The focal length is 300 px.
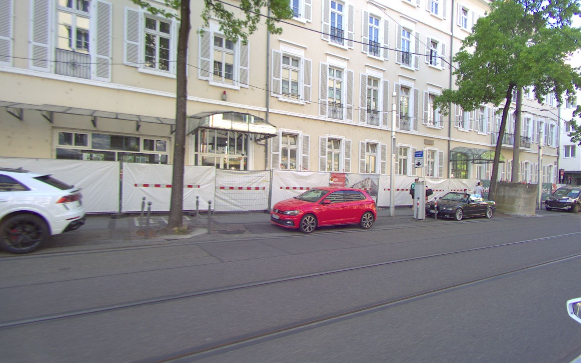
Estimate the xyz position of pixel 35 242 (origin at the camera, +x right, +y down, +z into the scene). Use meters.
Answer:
(-5.40, 1.19, 6.25)

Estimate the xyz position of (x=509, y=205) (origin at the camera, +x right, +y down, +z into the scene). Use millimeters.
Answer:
(13298, 1269, 18271)

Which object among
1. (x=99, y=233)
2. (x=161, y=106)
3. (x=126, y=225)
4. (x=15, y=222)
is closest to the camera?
(x=15, y=222)

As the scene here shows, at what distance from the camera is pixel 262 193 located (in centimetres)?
1385

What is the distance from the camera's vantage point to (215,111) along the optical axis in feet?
41.2

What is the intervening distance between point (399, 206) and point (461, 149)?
379 inches

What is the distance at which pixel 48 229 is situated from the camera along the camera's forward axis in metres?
6.37

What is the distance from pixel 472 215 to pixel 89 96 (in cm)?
1800

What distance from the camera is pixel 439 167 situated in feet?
71.8

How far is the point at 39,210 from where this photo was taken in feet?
20.6

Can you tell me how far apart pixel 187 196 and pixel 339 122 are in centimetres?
951

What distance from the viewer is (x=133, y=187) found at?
36.7 ft

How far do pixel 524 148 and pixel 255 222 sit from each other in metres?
29.8

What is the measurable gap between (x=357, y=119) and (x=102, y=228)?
46.1ft

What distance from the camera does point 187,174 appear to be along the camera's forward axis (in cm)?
1206

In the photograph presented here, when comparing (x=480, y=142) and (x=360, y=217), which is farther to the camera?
(x=480, y=142)

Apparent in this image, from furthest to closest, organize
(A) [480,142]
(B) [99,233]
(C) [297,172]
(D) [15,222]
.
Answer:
(A) [480,142]
(C) [297,172]
(B) [99,233]
(D) [15,222]

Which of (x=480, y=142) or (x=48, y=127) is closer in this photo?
(x=48, y=127)

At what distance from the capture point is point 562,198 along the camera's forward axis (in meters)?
21.1

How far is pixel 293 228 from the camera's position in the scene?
9894 mm

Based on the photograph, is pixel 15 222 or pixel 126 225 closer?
pixel 15 222

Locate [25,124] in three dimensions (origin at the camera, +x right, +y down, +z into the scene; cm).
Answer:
(-913, -196, 1018)

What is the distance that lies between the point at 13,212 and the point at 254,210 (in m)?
8.53
